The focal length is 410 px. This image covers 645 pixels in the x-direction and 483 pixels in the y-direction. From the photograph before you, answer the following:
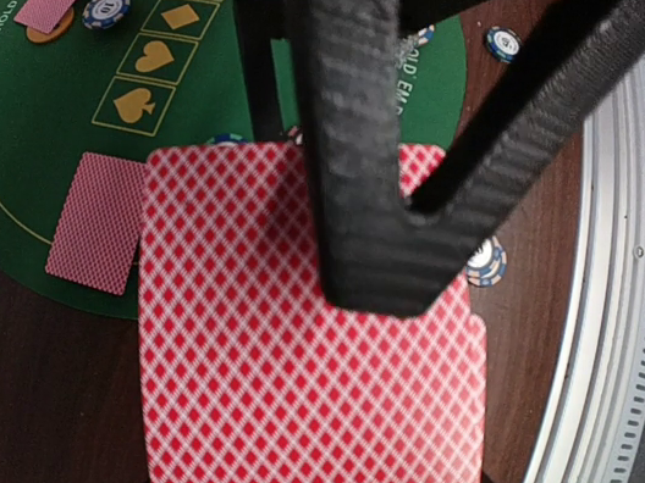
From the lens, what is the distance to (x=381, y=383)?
7.1cm

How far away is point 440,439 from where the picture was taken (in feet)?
0.227

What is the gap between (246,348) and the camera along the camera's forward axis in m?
0.070

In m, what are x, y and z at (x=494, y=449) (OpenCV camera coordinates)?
(0.127, 0.151, 0.256)

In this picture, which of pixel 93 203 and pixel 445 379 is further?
pixel 93 203

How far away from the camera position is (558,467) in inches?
10.11

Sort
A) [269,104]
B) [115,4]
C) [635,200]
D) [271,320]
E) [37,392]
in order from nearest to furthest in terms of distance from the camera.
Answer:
1. [271,320]
2. [269,104]
3. [37,392]
4. [115,4]
5. [635,200]

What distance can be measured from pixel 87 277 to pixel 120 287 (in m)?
0.025

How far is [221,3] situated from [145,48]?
7.4 cm

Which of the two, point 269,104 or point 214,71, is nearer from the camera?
point 269,104

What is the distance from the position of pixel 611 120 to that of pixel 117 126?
1.451ft

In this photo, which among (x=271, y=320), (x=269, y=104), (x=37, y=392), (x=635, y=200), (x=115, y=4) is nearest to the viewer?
(x=271, y=320)

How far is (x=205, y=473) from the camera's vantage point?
0.063 m

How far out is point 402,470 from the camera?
67 mm

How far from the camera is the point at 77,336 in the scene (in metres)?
0.239

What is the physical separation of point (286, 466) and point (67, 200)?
0.255 metres

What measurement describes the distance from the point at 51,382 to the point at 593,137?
1.614 ft

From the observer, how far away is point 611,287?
29.1 centimetres

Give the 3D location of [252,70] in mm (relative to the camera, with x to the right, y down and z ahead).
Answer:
(-24, -59, 131)

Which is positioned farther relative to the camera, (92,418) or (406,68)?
(406,68)

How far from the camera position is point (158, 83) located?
0.917 feet

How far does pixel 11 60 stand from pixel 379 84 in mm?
395

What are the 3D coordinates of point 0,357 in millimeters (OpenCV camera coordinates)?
(-235, 81, 227)
